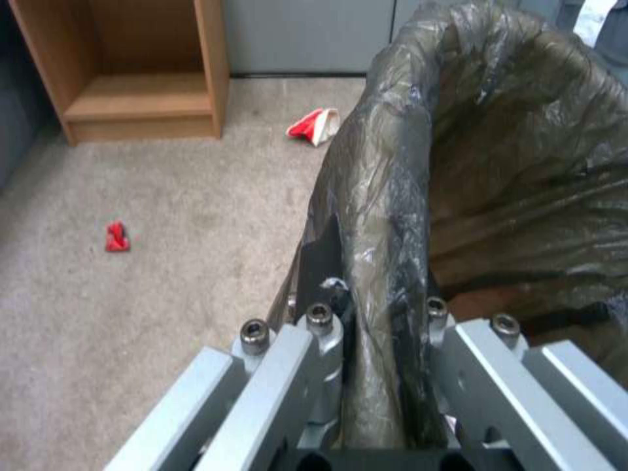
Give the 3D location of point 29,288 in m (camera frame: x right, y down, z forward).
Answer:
(-0.504, 0.065, 0.561)

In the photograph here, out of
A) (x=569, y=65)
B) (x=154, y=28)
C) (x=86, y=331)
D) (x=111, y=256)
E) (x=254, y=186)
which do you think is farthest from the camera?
(x=154, y=28)

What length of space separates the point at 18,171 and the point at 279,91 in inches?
27.42

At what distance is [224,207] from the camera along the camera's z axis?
27.91 inches

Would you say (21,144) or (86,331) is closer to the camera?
(86,331)

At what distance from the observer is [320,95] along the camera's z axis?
3.419 ft

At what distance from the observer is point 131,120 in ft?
2.703

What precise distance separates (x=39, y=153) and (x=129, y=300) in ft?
1.637

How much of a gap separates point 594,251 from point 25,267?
812 millimetres

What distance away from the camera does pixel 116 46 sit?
984 mm

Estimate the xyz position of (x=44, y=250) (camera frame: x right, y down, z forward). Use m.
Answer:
(-0.521, 0.017, 0.614)

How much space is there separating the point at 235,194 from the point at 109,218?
0.867ft

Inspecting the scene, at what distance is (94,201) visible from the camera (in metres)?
0.705

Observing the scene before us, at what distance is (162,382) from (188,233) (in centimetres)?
25.1

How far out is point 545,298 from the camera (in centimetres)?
23.2

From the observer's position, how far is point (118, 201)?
70.6cm

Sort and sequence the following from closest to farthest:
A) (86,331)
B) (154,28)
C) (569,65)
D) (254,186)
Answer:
(569,65)
(86,331)
(254,186)
(154,28)

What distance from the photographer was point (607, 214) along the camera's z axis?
206 millimetres

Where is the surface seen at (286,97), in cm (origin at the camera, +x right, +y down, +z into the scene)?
(-8.8, -33.7, 102.1)

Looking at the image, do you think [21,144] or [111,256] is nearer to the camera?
[111,256]

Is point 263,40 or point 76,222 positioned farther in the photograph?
point 263,40

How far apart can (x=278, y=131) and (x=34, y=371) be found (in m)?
0.650

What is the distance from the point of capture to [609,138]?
0.189m
